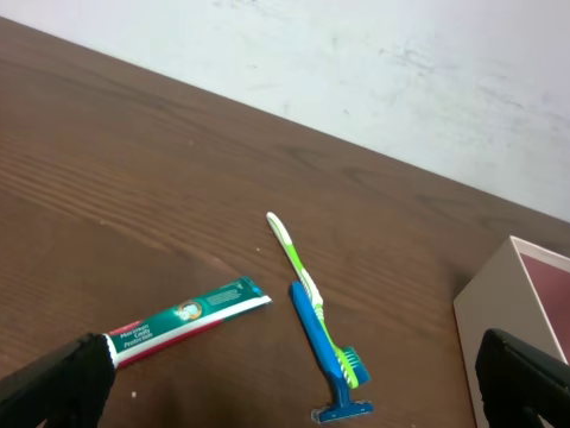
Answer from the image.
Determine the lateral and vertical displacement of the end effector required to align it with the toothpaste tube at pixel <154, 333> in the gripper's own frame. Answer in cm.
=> 8.1 centimetres to the left; 9.9 centimetres down
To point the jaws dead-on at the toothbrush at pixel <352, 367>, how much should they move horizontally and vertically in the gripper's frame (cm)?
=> 4.7 centimetres to the right; 14.5 centimetres down
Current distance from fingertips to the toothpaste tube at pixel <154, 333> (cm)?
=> 16.9 centimetres
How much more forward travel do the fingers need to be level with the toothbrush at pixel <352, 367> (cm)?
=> 12.7 centimetres
